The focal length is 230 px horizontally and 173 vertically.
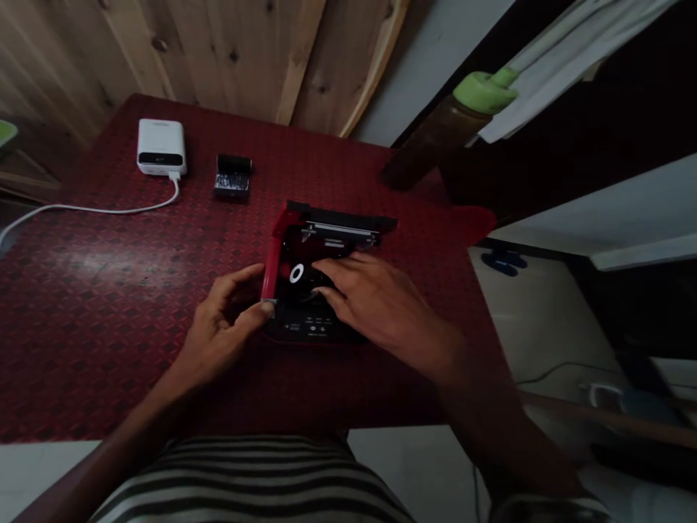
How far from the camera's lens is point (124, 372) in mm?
209

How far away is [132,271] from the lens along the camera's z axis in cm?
25.0

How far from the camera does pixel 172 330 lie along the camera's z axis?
0.812 ft

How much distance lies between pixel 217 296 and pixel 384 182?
0.47 m

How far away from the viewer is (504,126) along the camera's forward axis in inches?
28.67

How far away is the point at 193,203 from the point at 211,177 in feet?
0.27

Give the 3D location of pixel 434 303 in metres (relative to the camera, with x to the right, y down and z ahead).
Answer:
(0.138, 0.094, 0.446)

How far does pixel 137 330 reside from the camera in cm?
23.0

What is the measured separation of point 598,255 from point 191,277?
108.30 inches

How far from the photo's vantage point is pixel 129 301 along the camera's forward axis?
23.8 cm

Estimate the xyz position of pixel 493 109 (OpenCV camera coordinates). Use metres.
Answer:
(0.199, -0.289, 0.392)

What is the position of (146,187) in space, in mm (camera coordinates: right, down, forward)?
(-319, -156, 304)

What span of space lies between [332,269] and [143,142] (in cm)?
41.3

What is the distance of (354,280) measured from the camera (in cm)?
20.3

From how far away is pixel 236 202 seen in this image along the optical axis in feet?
1.19

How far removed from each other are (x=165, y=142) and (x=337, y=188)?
0.32m

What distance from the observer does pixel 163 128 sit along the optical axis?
32.5 centimetres
